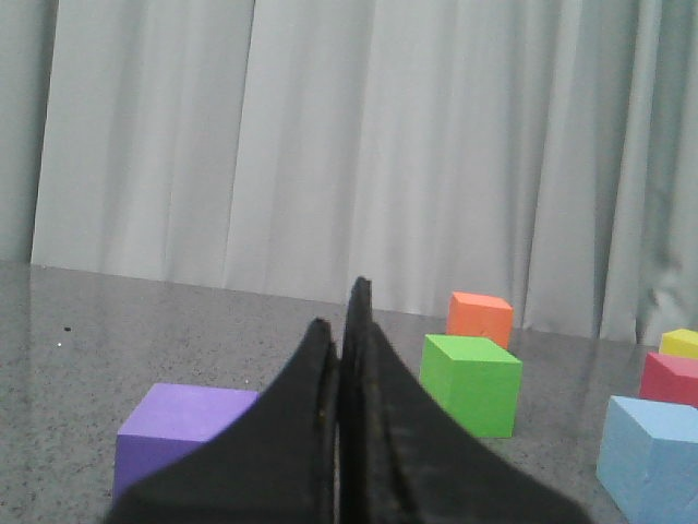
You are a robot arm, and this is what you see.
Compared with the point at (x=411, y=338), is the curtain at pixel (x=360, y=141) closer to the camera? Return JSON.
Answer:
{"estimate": false}
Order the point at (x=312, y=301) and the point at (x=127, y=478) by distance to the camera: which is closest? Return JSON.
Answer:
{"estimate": "point at (x=127, y=478)"}
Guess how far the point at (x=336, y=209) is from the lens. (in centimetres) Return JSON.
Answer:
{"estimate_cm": 77.3}
